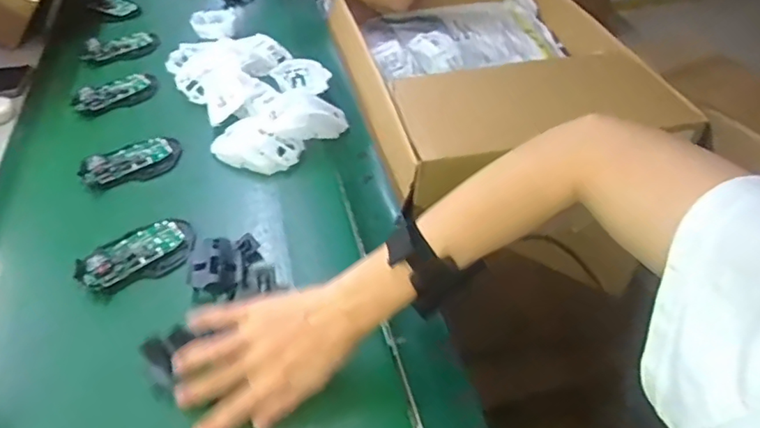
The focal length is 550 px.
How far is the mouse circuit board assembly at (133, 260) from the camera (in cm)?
55.1
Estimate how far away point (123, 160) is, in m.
0.64
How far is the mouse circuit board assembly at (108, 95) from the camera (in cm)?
76.7
